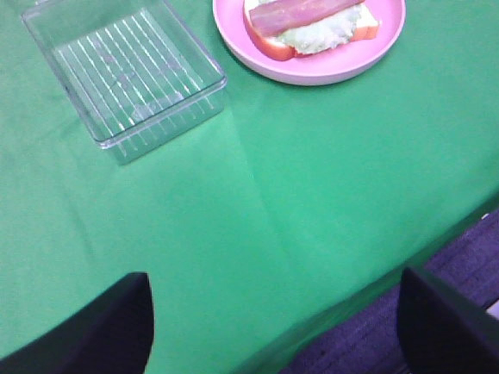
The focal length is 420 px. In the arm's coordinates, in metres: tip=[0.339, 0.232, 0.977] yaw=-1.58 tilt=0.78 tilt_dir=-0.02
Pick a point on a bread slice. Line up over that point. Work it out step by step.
Bread slice: pixel (271, 46)
Where the gripper would land: (263, 350)
Error right in the image: about 0.002 m
Error up in the image: about 0.304 m
Image right, in the arm's axes = (cos(yaw), sin(yaw)) = (cos(-1.58), sin(-1.58)) = (-0.009, -1.000)
Image up, in the arm's axes = (-sin(yaw), cos(yaw)) = (1.000, -0.009)
Move = error right * image right + error up * image up = 0.002 * (-0.009, -1.000) + 0.304 * (1.000, -0.009) = (0.304, -0.005) m
Goal = tip + move = (0.339, 0.232) + (0.304, -0.005) = (0.643, 0.227) m
Length of the move = sqrt(0.304^2 + (-0.005)^2) = 0.304 m
Already lined up (within 0.02 m)? 0.304 >= 0.02, so no
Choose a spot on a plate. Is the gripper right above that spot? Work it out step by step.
Plate: pixel (338, 65)
Where the gripper would land: (263, 350)
Error right in the image: about 0.076 m
Error up in the image: about 0.292 m
Image right, in the arm's axes = (cos(yaw), sin(yaw)) = (cos(-1.58), sin(-1.58)) = (-0.009, -1.000)
Image up, in the arm's axes = (-sin(yaw), cos(yaw)) = (1.000, -0.009)
Move = error right * image right + error up * image up = 0.076 * (-0.009, -1.000) + 0.292 * (1.000, -0.009) = (0.291, -0.079) m
Goal = tip + move = (0.339, 0.232) + (0.291, -0.079) = (0.630, 0.153) m
Length of the move = sqrt(0.291^2 + (-0.079)^2) = 0.302 m
Lined up (within 0.02 m)? 0.302 >= 0.02, so no
